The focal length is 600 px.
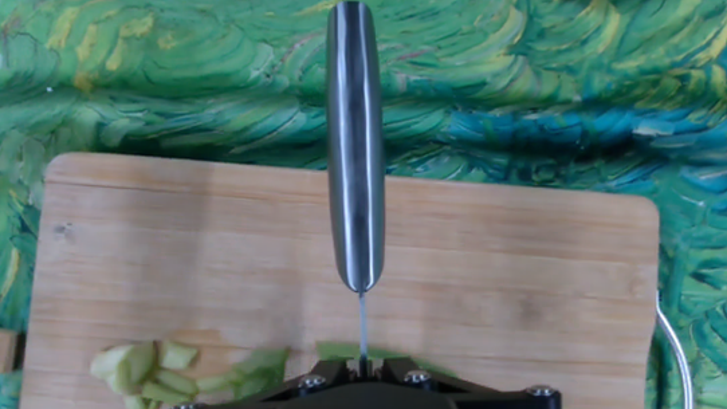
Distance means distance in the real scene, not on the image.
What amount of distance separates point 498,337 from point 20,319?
26.2 centimetres

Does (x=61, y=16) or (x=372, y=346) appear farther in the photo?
(x=61, y=16)

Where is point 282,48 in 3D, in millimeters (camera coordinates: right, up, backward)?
(-49, 93, -366)

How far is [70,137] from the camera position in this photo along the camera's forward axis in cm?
34.1

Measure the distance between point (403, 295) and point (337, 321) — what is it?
3.9 cm

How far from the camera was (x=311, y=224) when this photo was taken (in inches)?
13.17

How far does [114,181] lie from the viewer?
0.33 metres

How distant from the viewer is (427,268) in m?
0.34

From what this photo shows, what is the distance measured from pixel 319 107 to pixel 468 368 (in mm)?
165

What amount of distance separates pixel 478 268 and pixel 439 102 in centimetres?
9.7

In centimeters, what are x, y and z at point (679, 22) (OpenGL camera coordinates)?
(19.8, 11.4, -38.0)

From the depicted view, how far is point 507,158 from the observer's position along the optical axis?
0.35m

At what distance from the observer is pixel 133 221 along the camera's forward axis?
0.33 m

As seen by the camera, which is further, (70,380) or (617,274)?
(617,274)

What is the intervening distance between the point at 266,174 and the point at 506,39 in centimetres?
17.2

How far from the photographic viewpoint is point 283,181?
33.6cm

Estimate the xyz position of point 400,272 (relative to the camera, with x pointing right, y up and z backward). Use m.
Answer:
(0.020, -0.038, -0.335)

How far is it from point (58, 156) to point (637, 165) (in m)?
0.33

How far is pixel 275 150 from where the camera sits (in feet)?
1.11

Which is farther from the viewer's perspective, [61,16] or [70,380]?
[61,16]

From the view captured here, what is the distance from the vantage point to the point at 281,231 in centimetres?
33.3
